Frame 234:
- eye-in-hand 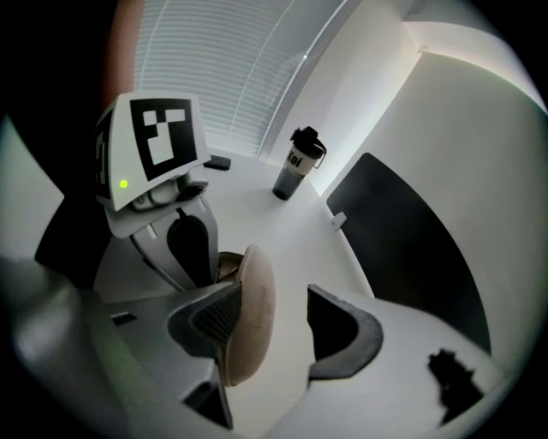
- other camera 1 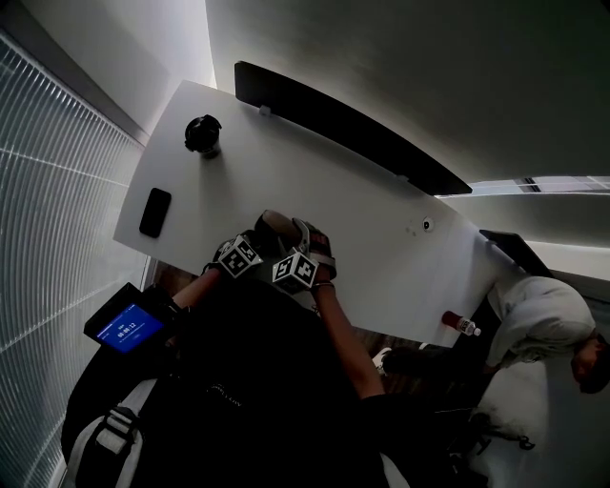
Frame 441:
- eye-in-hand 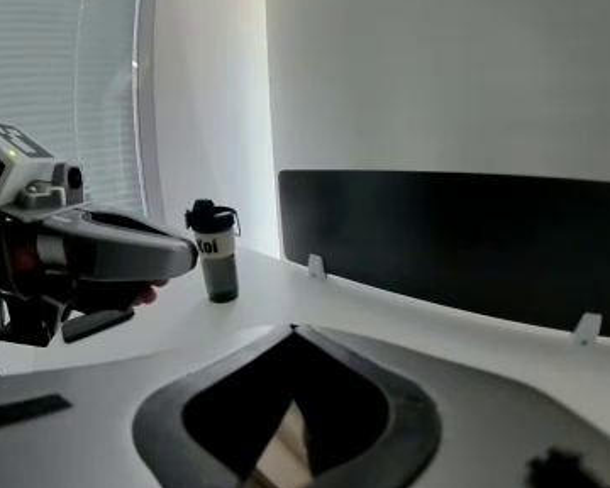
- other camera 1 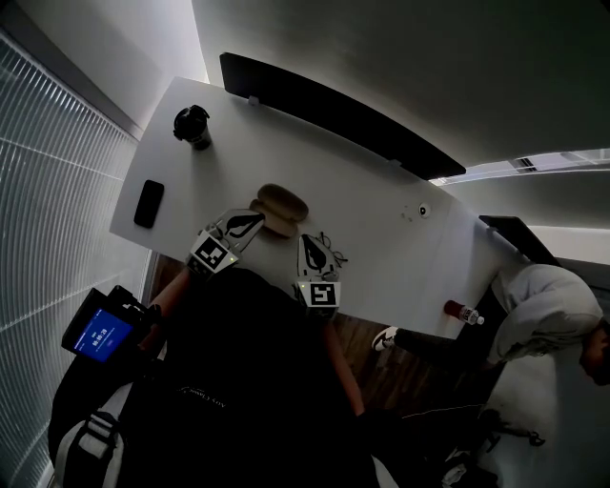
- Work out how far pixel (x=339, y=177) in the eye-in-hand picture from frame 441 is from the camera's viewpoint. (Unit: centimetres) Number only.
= 49.8
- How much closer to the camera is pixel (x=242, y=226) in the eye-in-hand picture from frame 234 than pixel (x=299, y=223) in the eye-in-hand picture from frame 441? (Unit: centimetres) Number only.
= 31.8
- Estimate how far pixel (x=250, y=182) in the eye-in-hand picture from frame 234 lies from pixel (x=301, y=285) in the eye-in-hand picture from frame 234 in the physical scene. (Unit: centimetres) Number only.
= 33.6
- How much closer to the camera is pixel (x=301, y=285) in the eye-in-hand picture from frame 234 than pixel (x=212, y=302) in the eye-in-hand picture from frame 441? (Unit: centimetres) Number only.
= 28.5
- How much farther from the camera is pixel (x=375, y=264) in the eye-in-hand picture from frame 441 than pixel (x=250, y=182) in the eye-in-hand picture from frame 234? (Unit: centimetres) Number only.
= 10.3
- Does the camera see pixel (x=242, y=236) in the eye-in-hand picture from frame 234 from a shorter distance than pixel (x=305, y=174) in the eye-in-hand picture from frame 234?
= yes
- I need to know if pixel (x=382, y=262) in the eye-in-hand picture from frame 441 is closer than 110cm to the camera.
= yes
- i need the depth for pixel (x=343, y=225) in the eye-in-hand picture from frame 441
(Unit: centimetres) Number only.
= 53.2
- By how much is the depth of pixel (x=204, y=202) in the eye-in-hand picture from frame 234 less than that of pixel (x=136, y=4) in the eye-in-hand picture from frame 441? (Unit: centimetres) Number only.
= 28.0
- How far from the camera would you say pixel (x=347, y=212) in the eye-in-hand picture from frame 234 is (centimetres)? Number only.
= 40.1
